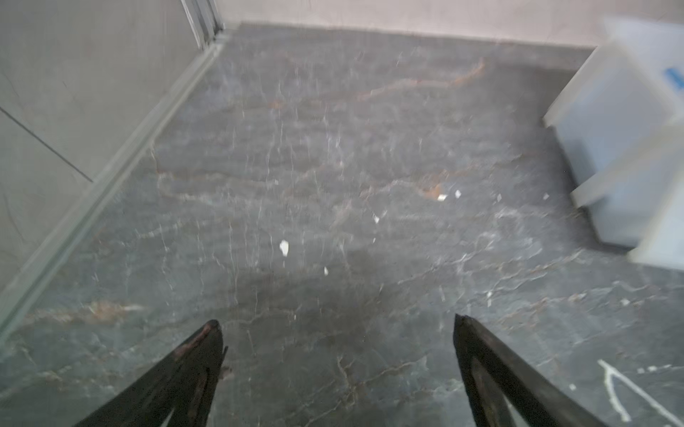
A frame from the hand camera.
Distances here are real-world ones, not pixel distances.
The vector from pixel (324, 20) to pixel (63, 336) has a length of 435 mm.
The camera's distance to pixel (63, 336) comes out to 141 mm.
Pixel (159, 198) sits 193 mm from the camera.
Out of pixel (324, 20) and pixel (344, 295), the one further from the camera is pixel (324, 20).
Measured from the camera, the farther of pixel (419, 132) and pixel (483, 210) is pixel (419, 132).
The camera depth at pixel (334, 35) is 342 mm.
